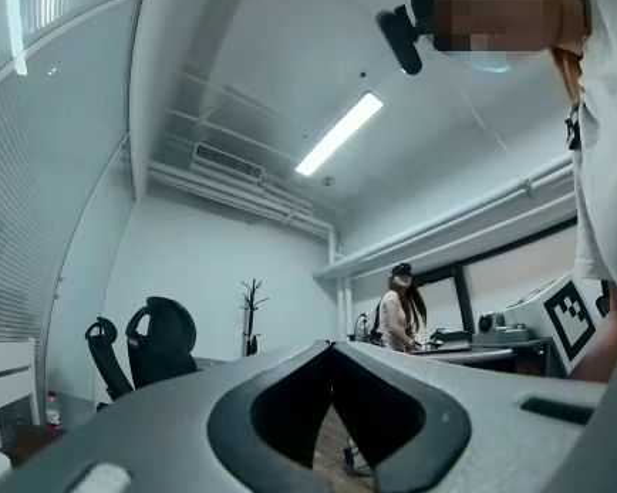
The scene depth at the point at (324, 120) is 2.40 m.
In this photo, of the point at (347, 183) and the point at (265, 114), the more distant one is the point at (347, 183).
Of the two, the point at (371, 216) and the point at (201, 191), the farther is the point at (371, 216).
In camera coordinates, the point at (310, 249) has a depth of 3.79 m.
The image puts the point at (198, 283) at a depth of 2.54 m.
